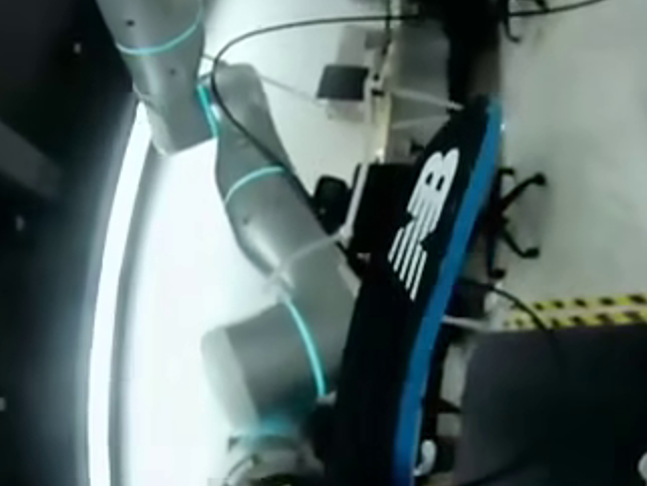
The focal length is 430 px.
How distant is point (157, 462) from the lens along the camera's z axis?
2802 millimetres

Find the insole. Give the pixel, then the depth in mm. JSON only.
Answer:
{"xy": [418, 237], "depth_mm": 127}

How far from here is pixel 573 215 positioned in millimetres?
1639

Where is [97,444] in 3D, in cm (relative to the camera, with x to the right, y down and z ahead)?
(-159.9, 128.9, 238.0)

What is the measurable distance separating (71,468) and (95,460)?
1.611ft

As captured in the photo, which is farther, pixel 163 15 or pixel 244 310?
pixel 244 310

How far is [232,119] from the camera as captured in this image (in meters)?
0.527

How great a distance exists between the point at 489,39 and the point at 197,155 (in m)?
2.429

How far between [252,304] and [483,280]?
1.595 meters

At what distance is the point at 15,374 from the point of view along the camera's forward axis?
243.2 centimetres

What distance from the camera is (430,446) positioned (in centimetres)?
214.5

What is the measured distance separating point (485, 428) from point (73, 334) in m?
2.915

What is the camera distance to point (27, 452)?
7.548 ft

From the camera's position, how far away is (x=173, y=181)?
10.608ft

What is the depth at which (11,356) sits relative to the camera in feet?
7.949

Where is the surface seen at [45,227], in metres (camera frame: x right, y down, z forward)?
(-2.143, -0.226, 2.783)

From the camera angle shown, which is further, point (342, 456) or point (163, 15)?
point (163, 15)

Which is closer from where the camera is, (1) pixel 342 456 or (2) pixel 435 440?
(1) pixel 342 456
